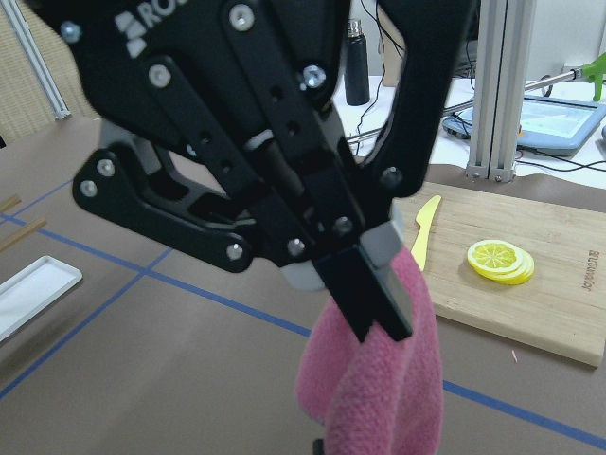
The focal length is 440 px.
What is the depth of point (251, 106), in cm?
11.4
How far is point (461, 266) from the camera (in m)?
0.529
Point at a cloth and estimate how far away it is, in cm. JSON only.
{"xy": [375, 393], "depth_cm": 14.8}
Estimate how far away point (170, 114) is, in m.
0.115
